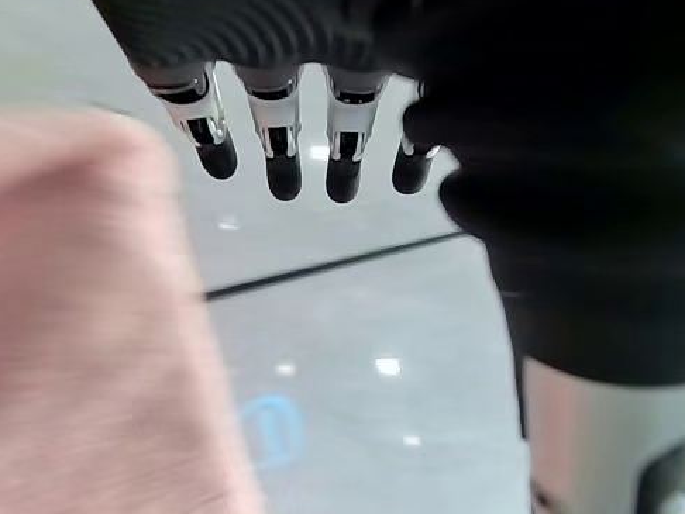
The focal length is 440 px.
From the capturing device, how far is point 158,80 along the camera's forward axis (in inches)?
3.72

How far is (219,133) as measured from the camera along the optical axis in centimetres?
13.8

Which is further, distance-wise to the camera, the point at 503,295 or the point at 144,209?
the point at 144,209

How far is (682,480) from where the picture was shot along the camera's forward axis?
0.083 m

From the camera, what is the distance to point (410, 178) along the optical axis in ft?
0.519

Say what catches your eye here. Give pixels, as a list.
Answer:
- towel [19, 344]

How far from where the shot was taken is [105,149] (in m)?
0.232

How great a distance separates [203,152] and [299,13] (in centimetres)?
9.0

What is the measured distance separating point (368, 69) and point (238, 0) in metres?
0.024

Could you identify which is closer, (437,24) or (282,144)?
(437,24)

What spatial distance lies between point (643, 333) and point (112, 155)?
246mm

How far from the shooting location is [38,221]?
207 millimetres

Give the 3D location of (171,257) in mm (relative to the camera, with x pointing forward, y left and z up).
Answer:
(242, 95, 0)

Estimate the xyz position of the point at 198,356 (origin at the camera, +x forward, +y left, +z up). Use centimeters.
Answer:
(24.2, 8.0, -5.6)

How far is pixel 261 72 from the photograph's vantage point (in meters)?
0.099

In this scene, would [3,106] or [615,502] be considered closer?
[615,502]

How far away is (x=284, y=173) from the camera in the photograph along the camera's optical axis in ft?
0.535

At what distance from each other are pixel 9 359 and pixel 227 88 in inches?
7.85
